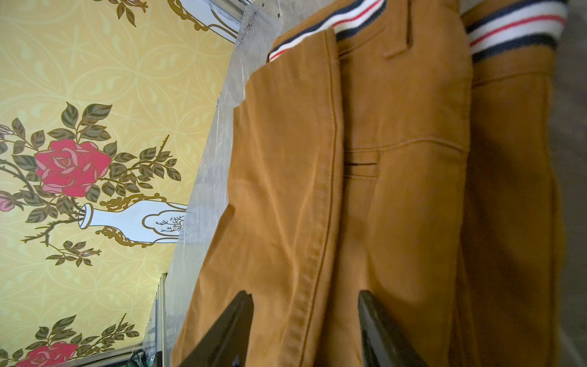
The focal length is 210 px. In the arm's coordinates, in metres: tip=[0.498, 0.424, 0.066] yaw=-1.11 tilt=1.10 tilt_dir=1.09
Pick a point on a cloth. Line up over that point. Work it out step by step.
Cloth: at (349, 191)
Where the gripper would land: (341, 296)
Gap right in the picture ≈ 0.011 m
Gap up in the picture ≈ 0.054 m
Picture right, in the arm's axes = (cos(yaw), sin(yaw)) = (cos(-1.11), sin(-1.11)) = (0.445, -0.896)
Picture up, in the arm's axes = (-sin(yaw), cos(yaw)) = (0.896, 0.445)
Move = gap right × picture right + gap up × picture up = 0.011 × (0.445, -0.896) + 0.054 × (0.896, 0.445) = (0.053, 0.014) m
New position = tip + move = (0.498, 0.424) + (0.053, 0.014) = (0.551, 0.438) m
Length of the move = √(0.053² + 0.014²) = 0.055 m
Already lined up (within 0.02 m)? 0.055 ≥ 0.02, so no
